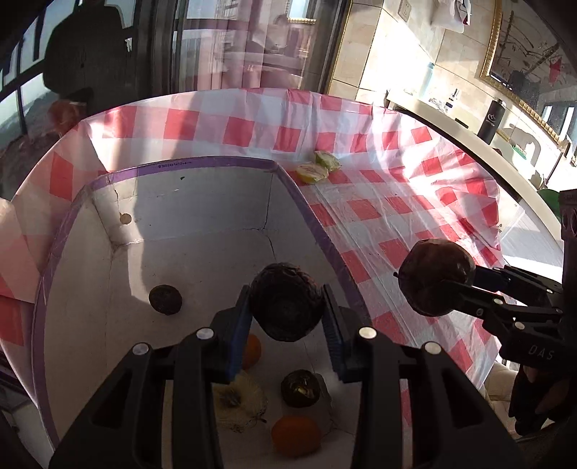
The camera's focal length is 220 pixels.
Compute the depth of point (142, 197) in camera coordinates. [centimeters]
=> 23.1 cm
Could you estimate how far the box seen at (202, 249) is from the camera in centimeters?
=> 28.8 cm
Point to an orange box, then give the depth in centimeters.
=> Not visible
Which would the camera see as farther away: point (181, 343) or the dark wrinkled passion fruit seen at (287, 307)?
=> The dark wrinkled passion fruit seen at (287, 307)
Figure out whether point (120, 232) or point (216, 377) is nearer the camera.
=> Point (216, 377)
